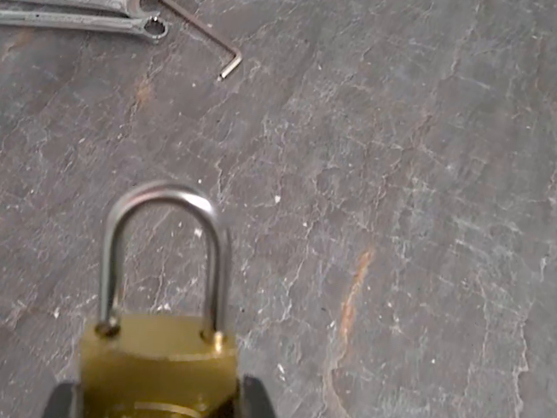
Between pixel (51, 269) and pixel (234, 7), the nearer to the camera turns out to be pixel (51, 269).
In terms of distance to the camera, between pixel (490, 372) and pixel (35, 344) the larger belongs to pixel (490, 372).
Pixel (95, 138) appears at a camera distance of 35 centimeters.
In the depth comparison of pixel (351, 316) and pixel (136, 51), the closer one is pixel (351, 316).
Straight-line distance, pixel (490, 372) to pixel (35, 344): 23 centimeters.
Pixel (351, 316) and pixel (136, 51) sit about 21 centimeters from each other.
